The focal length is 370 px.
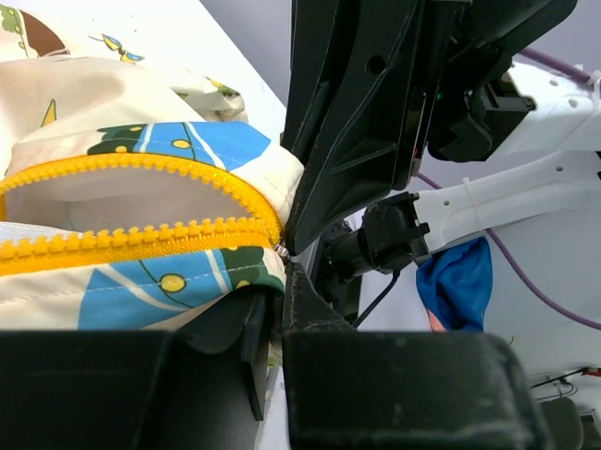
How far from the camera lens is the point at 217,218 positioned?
119 millimetres

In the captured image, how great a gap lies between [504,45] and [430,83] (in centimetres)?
9.4

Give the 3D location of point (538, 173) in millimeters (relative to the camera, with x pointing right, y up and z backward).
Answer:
(276, 62, -411)

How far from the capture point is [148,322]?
0.339ft

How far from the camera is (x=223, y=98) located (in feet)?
1.314

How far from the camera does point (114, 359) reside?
0.105 ft

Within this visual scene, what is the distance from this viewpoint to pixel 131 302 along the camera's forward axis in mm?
102

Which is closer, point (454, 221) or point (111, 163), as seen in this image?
point (111, 163)

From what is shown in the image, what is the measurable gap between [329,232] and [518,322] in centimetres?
80.6

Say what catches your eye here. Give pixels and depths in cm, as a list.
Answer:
- jacket (178,141): 12.5 cm
- zipper (141,239): 10.7 cm

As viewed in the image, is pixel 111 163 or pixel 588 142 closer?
pixel 111 163

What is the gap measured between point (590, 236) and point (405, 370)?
0.944m

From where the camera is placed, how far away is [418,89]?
0.576 feet

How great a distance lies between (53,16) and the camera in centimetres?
34.2

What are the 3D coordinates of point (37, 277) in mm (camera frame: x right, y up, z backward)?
(-69, -13, -98)

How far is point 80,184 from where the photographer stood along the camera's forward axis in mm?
118

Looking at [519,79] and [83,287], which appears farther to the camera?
[519,79]

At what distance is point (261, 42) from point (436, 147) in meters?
0.483
